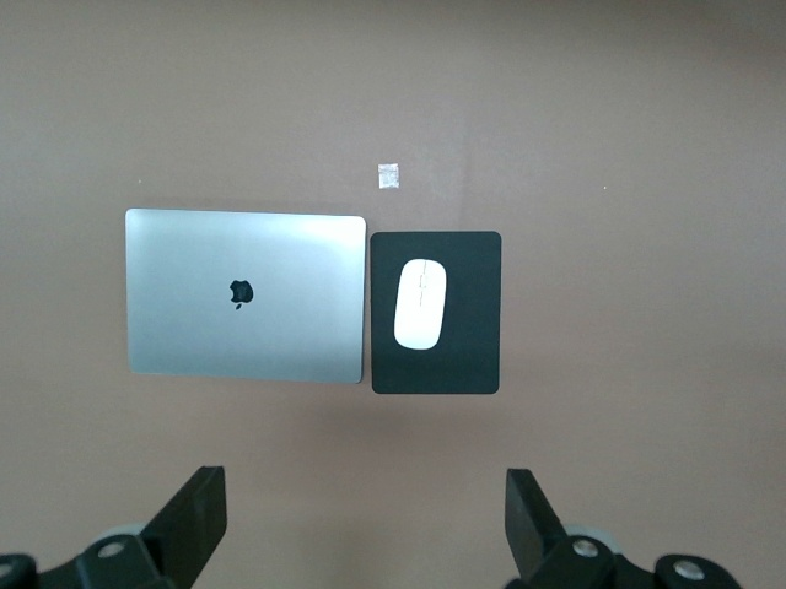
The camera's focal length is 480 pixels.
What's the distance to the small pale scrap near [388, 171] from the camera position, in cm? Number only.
58.8
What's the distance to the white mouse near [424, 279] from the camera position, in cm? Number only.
59.9
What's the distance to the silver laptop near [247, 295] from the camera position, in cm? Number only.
59.9
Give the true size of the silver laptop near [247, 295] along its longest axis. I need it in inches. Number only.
11.9
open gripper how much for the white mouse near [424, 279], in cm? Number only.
5.9
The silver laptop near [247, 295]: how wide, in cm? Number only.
20.9
